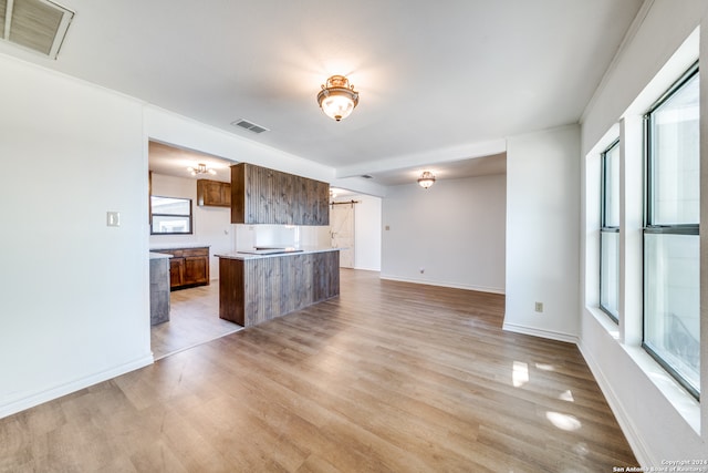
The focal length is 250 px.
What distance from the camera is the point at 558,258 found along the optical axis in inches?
121

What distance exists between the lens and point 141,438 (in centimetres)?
160

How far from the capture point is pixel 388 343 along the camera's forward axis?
2955 millimetres

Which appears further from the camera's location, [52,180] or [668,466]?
[52,180]

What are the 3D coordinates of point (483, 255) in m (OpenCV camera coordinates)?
(2.96, 0.43, 5.77)

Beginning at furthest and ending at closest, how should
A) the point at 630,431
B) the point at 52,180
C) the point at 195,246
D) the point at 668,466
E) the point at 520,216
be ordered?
the point at 195,246 > the point at 520,216 > the point at 52,180 > the point at 630,431 > the point at 668,466

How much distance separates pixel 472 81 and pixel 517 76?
1.09 ft

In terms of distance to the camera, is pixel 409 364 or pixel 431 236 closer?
pixel 409 364

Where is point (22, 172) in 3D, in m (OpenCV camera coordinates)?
(-2.49, -0.48, 1.90)

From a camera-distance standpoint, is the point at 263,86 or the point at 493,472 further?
the point at 263,86

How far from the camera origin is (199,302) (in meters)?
4.59

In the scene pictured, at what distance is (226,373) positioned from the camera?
7.59 ft

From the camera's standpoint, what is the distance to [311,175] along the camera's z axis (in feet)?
15.5

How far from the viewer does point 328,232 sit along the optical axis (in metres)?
9.28

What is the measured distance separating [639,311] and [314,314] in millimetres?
3533

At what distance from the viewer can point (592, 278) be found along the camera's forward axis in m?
2.63

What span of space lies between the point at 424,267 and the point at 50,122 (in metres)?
6.44

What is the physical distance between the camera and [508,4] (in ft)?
4.55

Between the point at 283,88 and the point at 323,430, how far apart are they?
105 inches

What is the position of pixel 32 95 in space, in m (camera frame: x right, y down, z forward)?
(-2.47, -1.08, 1.95)

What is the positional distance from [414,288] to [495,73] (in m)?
4.68

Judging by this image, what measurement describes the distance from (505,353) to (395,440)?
1.79m

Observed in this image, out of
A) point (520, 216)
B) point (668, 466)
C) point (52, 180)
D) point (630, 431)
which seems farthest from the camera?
point (520, 216)
